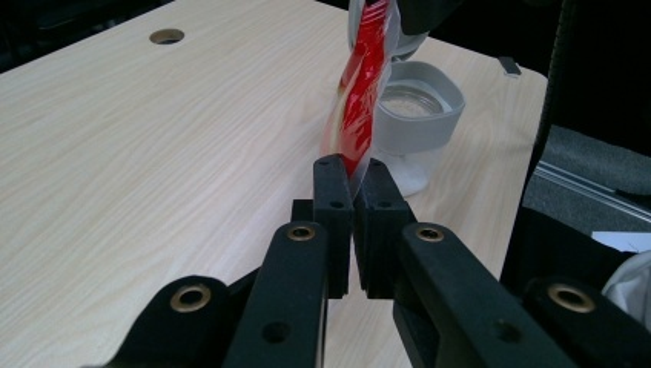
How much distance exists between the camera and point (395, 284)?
8.4 cm

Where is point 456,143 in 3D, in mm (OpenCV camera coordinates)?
(150, -47, 381)

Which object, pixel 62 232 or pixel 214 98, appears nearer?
pixel 62 232

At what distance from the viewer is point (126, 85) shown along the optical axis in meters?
0.410

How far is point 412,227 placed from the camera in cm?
7.8

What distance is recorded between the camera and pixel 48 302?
0.787 feet

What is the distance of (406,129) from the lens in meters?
0.247

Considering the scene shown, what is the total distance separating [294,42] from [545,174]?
1148mm

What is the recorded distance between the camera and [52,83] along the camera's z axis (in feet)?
1.321

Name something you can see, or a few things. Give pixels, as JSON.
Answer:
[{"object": "film", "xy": [361, 100]}]

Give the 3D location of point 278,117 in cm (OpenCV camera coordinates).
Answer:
(-5.5, -7.9, 39.1)

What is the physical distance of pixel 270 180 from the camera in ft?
1.078

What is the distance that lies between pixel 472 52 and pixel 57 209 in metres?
0.567

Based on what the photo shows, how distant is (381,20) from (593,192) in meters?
1.452

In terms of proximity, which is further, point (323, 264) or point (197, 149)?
point (197, 149)

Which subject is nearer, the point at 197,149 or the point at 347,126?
the point at 347,126

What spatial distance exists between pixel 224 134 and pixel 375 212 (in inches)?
12.38

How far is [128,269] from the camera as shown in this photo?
260 mm
